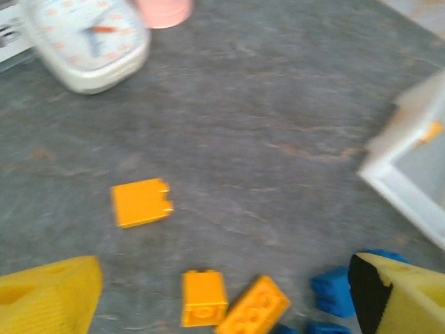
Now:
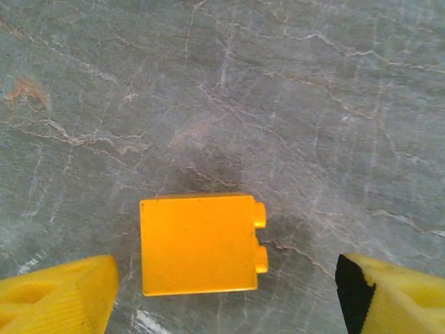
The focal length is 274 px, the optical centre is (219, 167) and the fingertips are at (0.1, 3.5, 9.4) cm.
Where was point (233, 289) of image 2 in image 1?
[155, 217]
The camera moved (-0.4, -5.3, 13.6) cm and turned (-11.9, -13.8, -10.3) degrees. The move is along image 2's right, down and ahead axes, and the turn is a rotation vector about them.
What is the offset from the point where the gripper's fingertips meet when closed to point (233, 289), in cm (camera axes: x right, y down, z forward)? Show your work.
Same point in image 1: (155, 217)
Lens distortion: small
With the camera's turn undone = (155, 217) rotated by (11.9, 13.8, 10.3) degrees = (220, 153)
Parallax in y = 153 - 289 = -136 px
Pixels from centre = 153 - 167 = -14 px
Depth = (focal length * move down - pixels from centre * move ahead) / parallax = (274 * (-5.3) - (-14) * 13.6) / (-136) = (-1452.2 - (-190.4)) / (-136) = -1261.8 / (-136) = 9.3 cm
Right of the camera = (x - centre x) * depth / focal length = (233 - 219) * 9.3 / 274 = 0.5 cm
Down from the camera = (y - centre y) * depth / focal length = (289 - 167) * 9.3 / 274 = 4.1 cm
Offset = (right, down, depth) - fingertips = (0.5, 4.1, 9.3) - (0.1, 3.5, 9.4) = (0.4, 0.6, -0.1) cm
Is that point where the fingertips would close? yes
